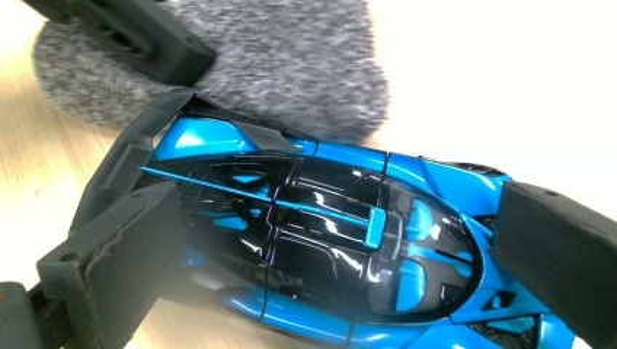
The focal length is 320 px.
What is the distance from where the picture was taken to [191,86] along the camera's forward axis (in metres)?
0.118

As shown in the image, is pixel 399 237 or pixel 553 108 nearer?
pixel 399 237

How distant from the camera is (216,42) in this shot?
114 mm

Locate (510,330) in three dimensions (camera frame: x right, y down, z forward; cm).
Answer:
(4.7, 3.7, 7.3)

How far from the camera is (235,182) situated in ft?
0.293

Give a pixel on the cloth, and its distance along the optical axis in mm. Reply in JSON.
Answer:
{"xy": [290, 57], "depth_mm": 106}

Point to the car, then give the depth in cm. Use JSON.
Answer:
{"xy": [320, 240], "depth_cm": 7.9}

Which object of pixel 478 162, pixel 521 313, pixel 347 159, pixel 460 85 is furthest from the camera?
pixel 460 85

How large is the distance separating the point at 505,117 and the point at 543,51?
0.049 m

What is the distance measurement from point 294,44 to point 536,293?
0.312 feet

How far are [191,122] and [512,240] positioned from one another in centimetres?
10.0

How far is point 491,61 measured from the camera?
0.511ft

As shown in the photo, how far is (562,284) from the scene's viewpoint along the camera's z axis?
61mm

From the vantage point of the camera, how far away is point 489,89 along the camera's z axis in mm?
147

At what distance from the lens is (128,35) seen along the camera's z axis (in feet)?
0.339

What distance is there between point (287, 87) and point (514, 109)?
106 mm

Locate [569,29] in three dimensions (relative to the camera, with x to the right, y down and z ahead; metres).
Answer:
(0.135, -0.074, 0.162)

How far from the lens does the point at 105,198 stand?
0.090m
